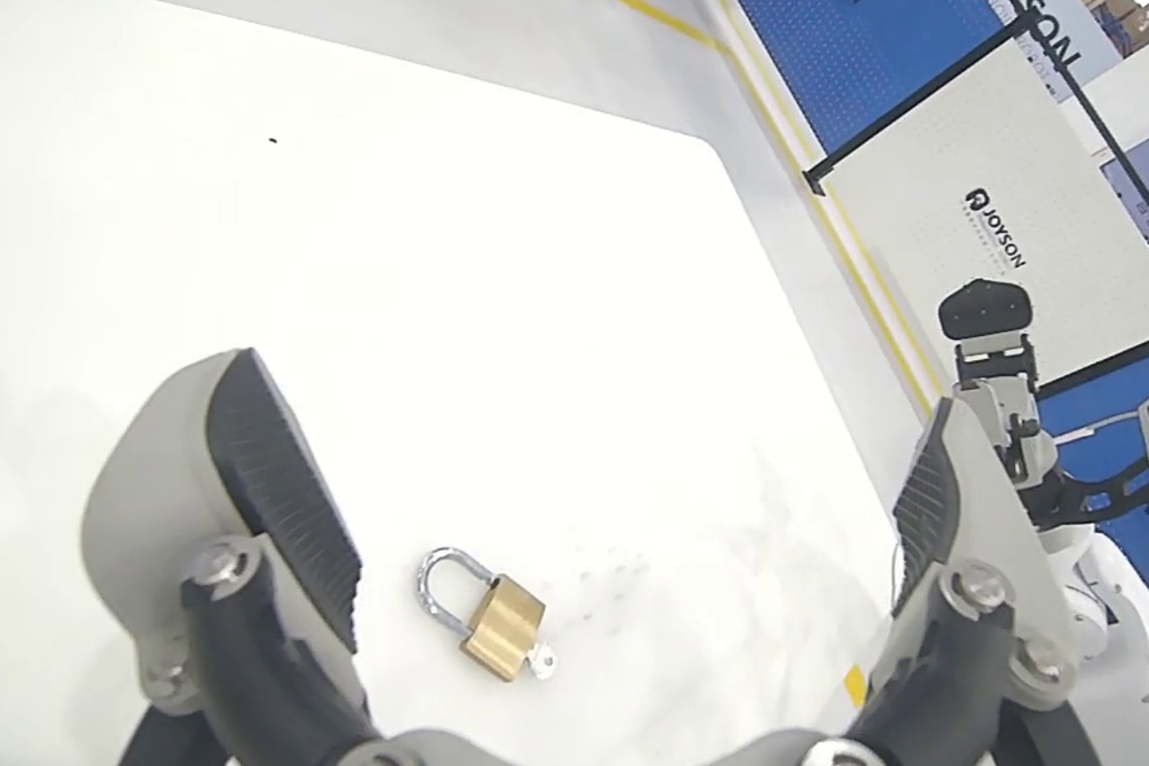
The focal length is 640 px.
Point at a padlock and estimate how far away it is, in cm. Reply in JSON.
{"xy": [498, 639], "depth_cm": 34.3}
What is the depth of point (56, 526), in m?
0.237
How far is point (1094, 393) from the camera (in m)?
2.714
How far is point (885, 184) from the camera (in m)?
3.067
